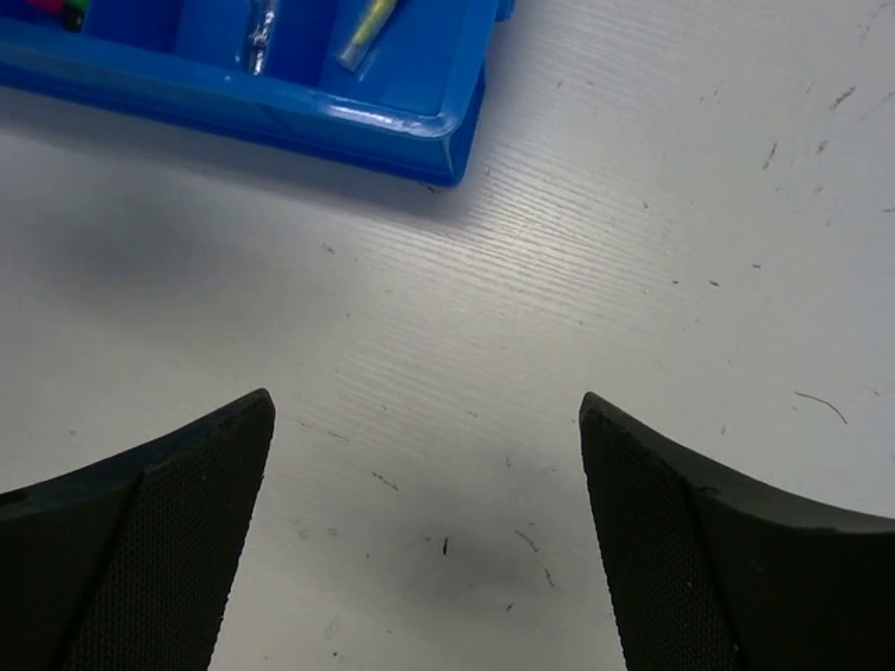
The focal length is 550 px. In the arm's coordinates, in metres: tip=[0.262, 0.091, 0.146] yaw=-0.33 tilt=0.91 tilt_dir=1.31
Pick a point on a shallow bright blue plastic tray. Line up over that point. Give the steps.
Shallow bright blue plastic tray: pixel (157, 59)
Going straight down, the gripper lands at: (459, 381)
Error right in the picture ≈ -0.112 m
Error up in the picture ≈ 0.127 m
Picture right, in the arm's axes = (cos(yaw), sin(yaw)) = (cos(-0.33), sin(-0.33)) = (0.946, -0.324)
Picture up, in the arm's axes = (-sin(yaw), cos(yaw)) = (0.324, 0.946)
Move = error right × picture right + error up × picture up = -0.112 × (0.946, -0.324) + 0.127 × (0.324, 0.946) = (-0.065, 0.156) m
New position = tip + move = (0.262, 0.091) + (-0.065, 0.156) = (0.197, 0.247) m
Length of the move = √((-0.065)² + 0.156²) = 0.169 m
Lined up already (within 0.02 m)? 0.169 ≥ 0.02, so no
